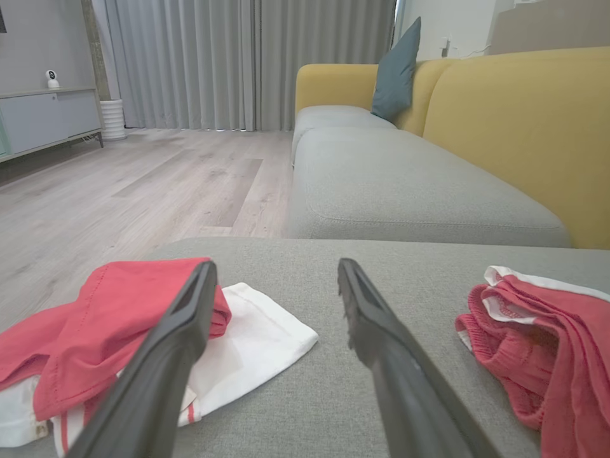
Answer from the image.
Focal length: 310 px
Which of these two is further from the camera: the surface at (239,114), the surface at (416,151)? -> the surface at (239,114)
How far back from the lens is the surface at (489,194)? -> 72.0 cm
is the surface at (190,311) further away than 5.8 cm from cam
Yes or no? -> yes
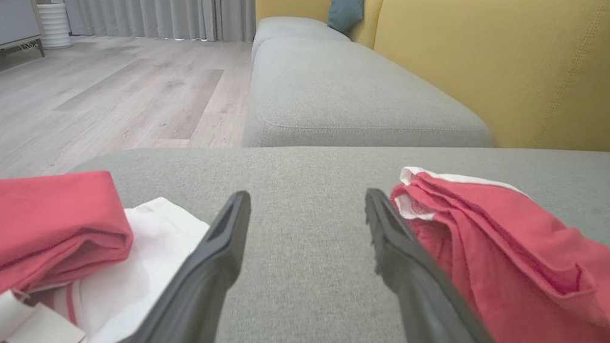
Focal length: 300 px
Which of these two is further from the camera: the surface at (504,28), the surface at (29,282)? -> the surface at (504,28)
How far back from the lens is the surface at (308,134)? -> 59.2 cm
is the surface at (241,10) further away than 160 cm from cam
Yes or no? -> yes
